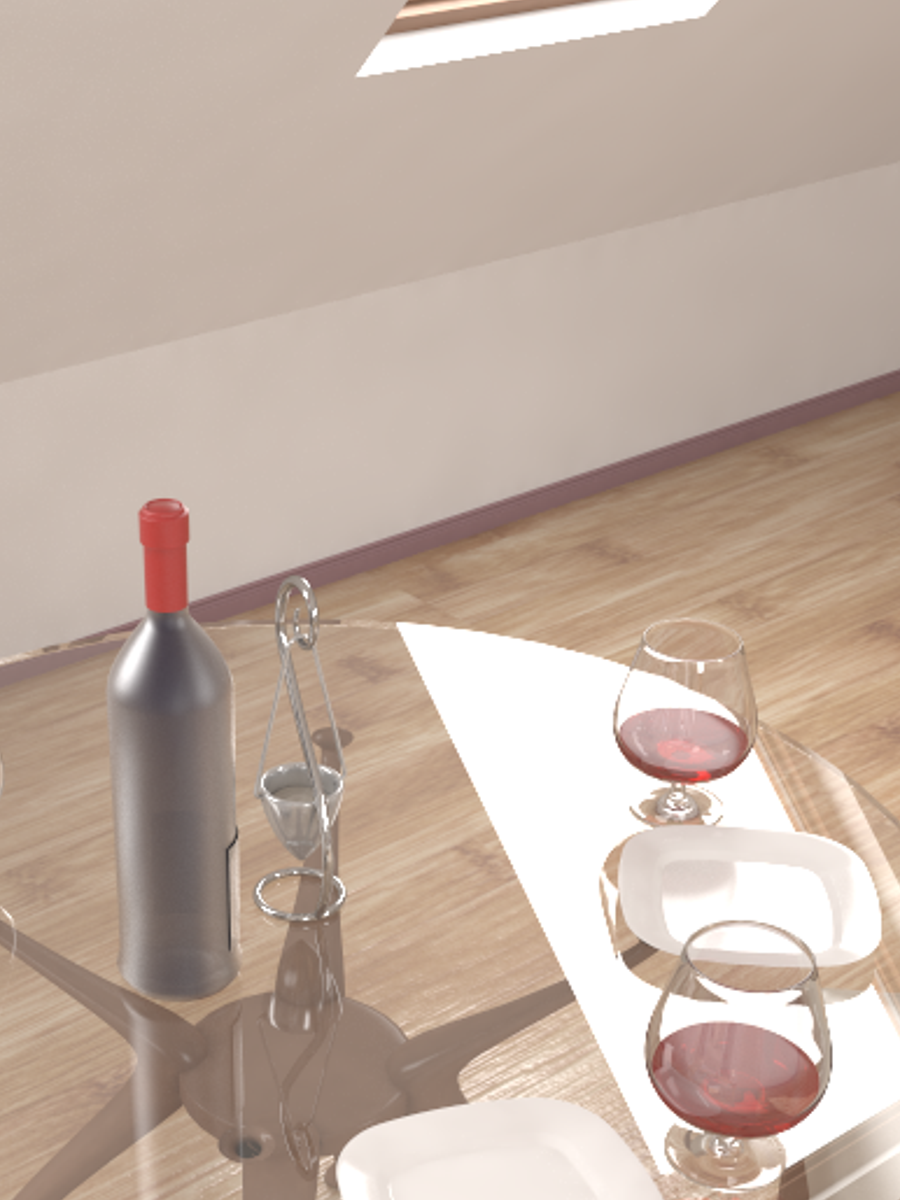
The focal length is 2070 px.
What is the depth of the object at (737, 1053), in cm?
153.3
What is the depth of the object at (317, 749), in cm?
181.3
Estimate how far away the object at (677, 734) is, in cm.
198.2
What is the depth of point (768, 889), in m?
1.850
